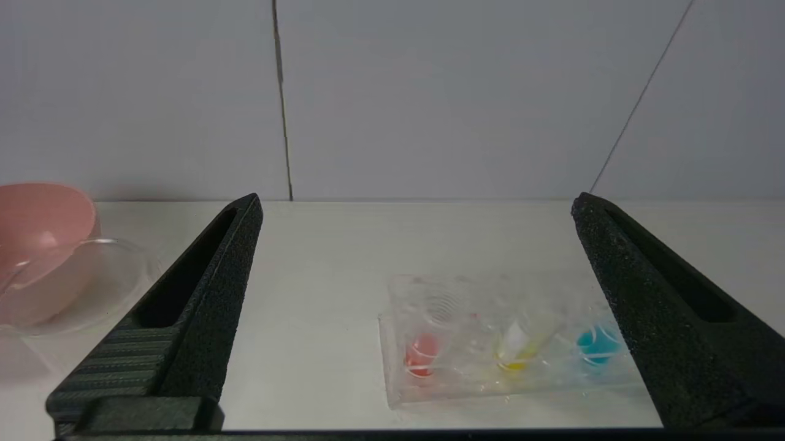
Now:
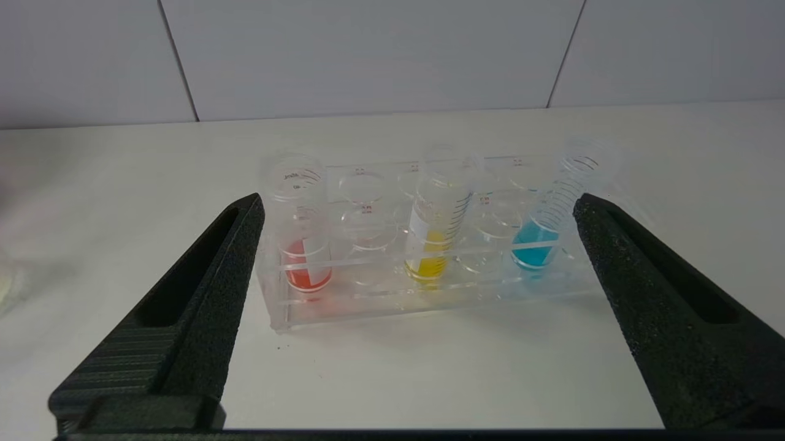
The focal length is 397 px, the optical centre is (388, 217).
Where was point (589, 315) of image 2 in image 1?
[647, 411]
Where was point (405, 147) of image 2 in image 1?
[477, 238]
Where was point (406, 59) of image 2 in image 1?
[481, 163]
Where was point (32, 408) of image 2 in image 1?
out of view
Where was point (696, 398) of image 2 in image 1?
on the gripper
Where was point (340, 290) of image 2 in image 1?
[443, 376]
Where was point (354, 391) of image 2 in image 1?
out of view
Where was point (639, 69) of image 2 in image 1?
[678, 175]
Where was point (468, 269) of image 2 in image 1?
[544, 362]
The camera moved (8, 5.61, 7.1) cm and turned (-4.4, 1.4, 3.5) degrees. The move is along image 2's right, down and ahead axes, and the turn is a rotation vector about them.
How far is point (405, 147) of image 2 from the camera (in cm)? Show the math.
Same point in image 1: (477, 238)
Lens distortion: small
With the camera's turn undone = (477, 238) rotated by (4.4, -1.4, -3.5) degrees = (467, 202)
Disparity in x = 467 - 405 = 62 px
Pixels from centre = 467 - 388 = 79 px
Depth = (focal length * move right - pixels from centre * move ahead) / disparity = (397 * 8 - 79 * 7.1) / 62 = (3176 - 560.9) / 62 = 2615.1 / 62 = 42.2 cm
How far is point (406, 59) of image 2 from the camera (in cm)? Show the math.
Same point in image 1: (481, 163)
Lens distortion: small
With the camera's turn undone = (481, 163) rotated by (4.4, -1.4, -3.5) degrees = (468, 127)
Disparity in y = 127 - 59 = 68 px
Pixels from centre = 127 - 217 = -90 px
Depth = (focal length * move down - pixels from centre * move ahead) / disparity = (397 * 5.61 - (-90) * 7.1) / 68 = (2227.17 - (-639)) / 68 = 2866.17 / 68 = 42.1 cm
